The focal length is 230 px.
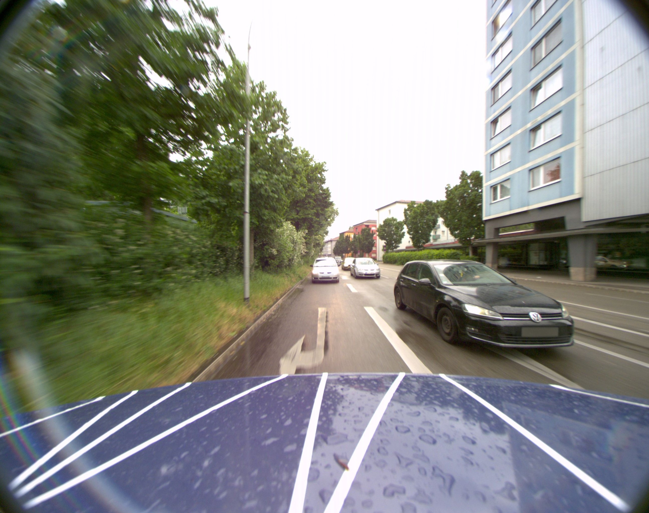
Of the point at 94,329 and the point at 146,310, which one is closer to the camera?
the point at 94,329

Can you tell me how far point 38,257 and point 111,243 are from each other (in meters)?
1.53

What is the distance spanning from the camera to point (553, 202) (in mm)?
13944

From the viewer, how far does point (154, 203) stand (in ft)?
15.8

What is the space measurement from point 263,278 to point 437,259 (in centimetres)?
2431

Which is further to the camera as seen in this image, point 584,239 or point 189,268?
point 584,239

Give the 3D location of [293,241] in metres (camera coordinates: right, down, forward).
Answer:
(-2.05, -1.10, 14.27)

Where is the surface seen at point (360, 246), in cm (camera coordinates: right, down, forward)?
(1169, -435, 7739)

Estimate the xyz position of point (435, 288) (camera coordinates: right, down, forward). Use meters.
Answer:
(2.35, 0.64, 4.90)

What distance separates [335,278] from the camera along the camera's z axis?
46.4 ft

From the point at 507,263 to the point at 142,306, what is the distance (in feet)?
93.3

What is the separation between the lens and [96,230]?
393cm

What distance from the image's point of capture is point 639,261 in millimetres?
13283

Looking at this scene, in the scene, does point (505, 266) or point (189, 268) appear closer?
point (189, 268)

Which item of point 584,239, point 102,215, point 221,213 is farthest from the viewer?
point 584,239

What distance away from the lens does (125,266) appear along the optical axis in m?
3.82

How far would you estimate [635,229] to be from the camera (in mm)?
11055

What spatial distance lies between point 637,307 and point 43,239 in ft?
44.7

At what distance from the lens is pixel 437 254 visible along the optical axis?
27.7 m

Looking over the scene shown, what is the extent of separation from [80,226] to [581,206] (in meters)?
20.4

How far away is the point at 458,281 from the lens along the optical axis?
569 cm

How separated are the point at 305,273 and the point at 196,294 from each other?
13149 mm

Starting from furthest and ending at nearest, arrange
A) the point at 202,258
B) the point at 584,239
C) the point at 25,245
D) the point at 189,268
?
the point at 584,239, the point at 202,258, the point at 189,268, the point at 25,245
